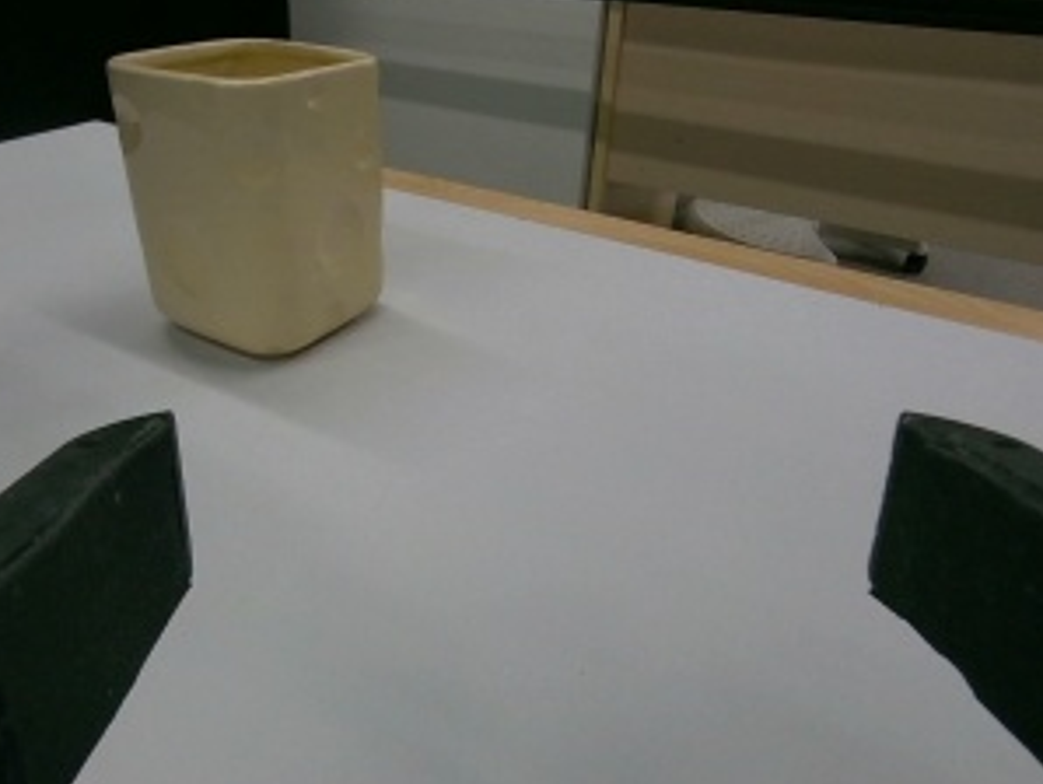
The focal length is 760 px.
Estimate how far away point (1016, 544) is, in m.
0.069
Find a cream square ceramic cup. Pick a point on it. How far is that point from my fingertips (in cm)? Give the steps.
Where the fingertips would meet: at (520, 439), depth: about 11.2 cm
Cream square ceramic cup: at (246, 113), depth: about 25.3 cm
Ahead = object depth - fingertip depth = 25.3 - 11.2 = 14.1 cm
Right of the fingertips: about -8.0 cm
Down from the fingertips: about -10.0 cm
Straight-line distance = sqrt(ahead^2 + right^2 + down^2) = sqrt(14.1^2 + (-8.0)^2 + (-10.0)^2) = 19.0 cm
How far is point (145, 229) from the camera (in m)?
0.302
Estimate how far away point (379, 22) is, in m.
1.613
